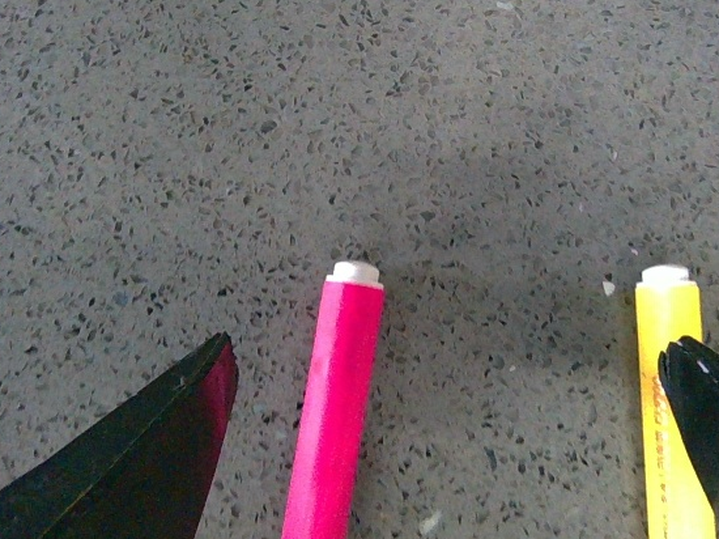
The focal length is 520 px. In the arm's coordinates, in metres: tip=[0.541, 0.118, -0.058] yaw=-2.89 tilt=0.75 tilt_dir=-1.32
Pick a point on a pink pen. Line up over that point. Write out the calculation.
Pink pen: at (353, 293)
Where the gripper would land: (427, 353)
Offset right in the image ≈ -0.019 m
Offset up in the image ≈ 0.014 m
Image right, in the arm's axes = (cos(yaw), sin(yaw)) = (cos(-2.89), sin(-2.89)) = (-0.969, -0.249)
Image up, in the arm's axes = (-sin(yaw), cos(yaw)) = (0.249, -0.969)
Move = offset right × image right + offset up × image up = -0.019 × (-0.969, -0.249) + 0.014 × (0.249, -0.969) = (0.022, -0.009) m
Target = tip + move = (0.541, 0.118) + (0.022, -0.009) = (0.563, 0.109) m
Distance to move = √(0.022² + (-0.009)²) = 0.024 m
Lined up before moving (within 0.02 m)? 0.024 ≥ 0.02, so no
